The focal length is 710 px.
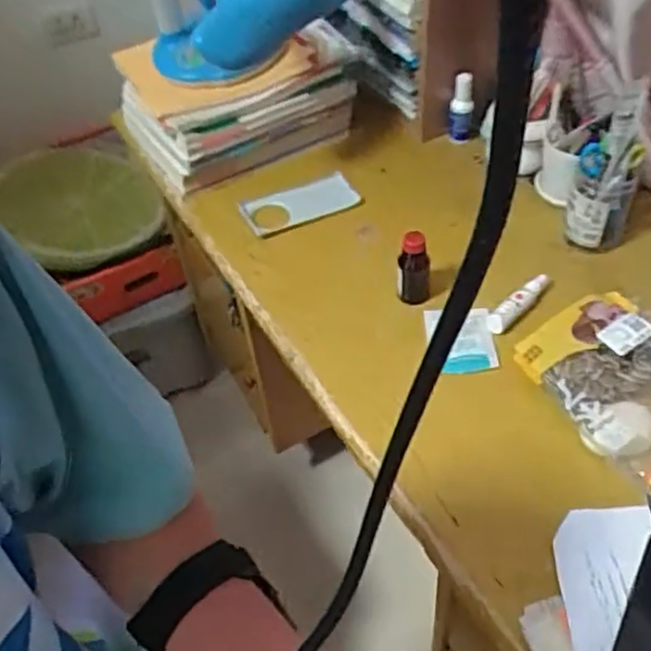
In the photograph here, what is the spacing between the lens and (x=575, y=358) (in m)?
0.819

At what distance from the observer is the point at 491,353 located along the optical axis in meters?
0.859

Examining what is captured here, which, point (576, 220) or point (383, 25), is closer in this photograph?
point (576, 220)

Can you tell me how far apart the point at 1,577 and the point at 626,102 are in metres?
0.850

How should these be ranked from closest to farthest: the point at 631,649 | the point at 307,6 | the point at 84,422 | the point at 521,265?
the point at 84,422 → the point at 631,649 → the point at 521,265 → the point at 307,6

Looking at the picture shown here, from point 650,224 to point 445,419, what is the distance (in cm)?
46.7

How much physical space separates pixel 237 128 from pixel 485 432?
63.5 centimetres

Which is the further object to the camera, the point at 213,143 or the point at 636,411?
the point at 213,143

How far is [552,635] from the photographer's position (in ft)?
2.058

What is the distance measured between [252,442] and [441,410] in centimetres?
101.3

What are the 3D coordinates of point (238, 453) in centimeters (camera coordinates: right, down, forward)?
(-21.4, 32.3, 178.8)

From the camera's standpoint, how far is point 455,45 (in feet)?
3.561

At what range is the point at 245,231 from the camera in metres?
1.087

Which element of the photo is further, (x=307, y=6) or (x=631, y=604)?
(x=307, y=6)

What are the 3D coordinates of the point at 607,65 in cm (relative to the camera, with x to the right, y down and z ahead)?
(38.3, -35.1, 95.8)

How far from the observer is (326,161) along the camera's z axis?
1.206 metres

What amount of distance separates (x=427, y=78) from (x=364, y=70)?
14.7 centimetres

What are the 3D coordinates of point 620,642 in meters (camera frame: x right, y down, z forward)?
(0.260, 0.279, 0.587)

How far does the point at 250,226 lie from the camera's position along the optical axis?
1.083 meters

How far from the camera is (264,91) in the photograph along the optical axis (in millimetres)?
1185

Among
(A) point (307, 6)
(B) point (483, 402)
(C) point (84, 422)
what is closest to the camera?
(C) point (84, 422)

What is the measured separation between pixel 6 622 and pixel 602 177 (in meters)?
0.840

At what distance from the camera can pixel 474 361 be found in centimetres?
85.8
